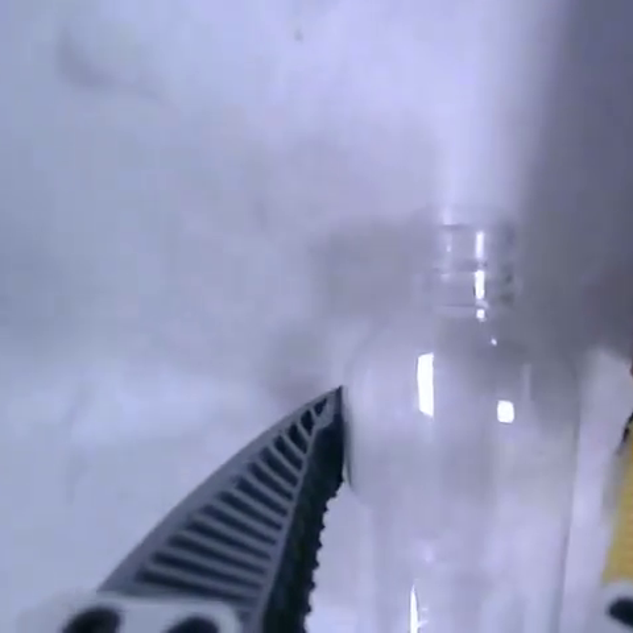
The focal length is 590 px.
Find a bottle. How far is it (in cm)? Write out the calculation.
Pixel: (460, 471)
Edges: (351, 427), (575, 427)
Span in the image = 575 - 351 = 224 px
Physical span ≈ 4.9 cm
Distance = focal length * physical span / span in the image = 590 * 4.9 / 224 = 12.9 cm
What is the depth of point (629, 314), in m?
0.125
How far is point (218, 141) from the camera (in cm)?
11.2
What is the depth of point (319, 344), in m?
0.126
